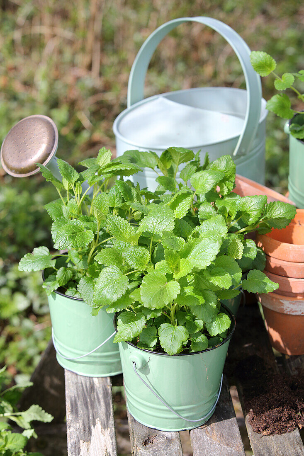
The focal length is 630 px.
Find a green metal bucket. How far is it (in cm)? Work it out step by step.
Location: (173, 384)
Opposite edges: (126, 395), (222, 373)
Size in pixels = √((222 - 126)² + (395 - 373)²) = 98 px
Physical size ≈ 11.0 cm
Distance from the camera = focal length × physical size / size in pixels = 630 × 11.0 / 98 = 70.7 cm
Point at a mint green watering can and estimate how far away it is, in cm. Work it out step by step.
Location: (195, 112)
Opposite edges: (128, 104), (265, 122)
Size in pixels = √((265 - 128)² + (122 - 104)²) = 138 px
Physical size ≈ 20.7 cm
Distance from the camera = focal length × physical size / size in pixels = 630 × 20.7 / 138 = 94.5 cm
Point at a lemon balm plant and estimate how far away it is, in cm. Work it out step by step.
Location: (79, 263)
Opposite edges: (77, 372), (86, 159)
Size in pixels = √((86 - 77)² + (372 - 159)²) = 213 px
Physical size ≈ 25.7 cm
Distance from the camera = focal length × physical size / size in pixels = 630 × 25.7 / 213 = 76.0 cm
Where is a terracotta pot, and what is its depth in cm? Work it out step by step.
Location: (257, 190)
Opposite edges: (235, 183), (294, 203)
Size in pixels = √((294 - 235)² + (203 - 183)²) = 62 px
Physical size ≈ 8.5 cm
Distance from the camera = focal length × physical size / size in pixels = 630 × 8.5 / 62 = 86.4 cm
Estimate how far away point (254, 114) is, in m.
0.870
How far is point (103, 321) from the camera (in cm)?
75.9
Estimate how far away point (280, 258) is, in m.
0.761
